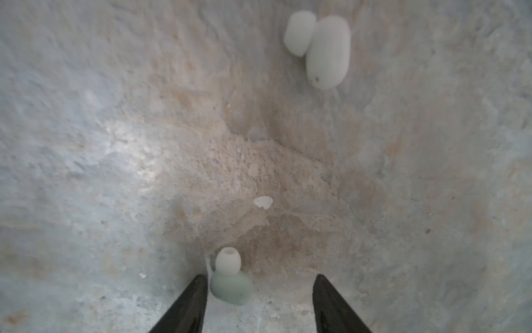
Compared with the jaws, the loose mint earbud seen at [230, 284] is off to the left.
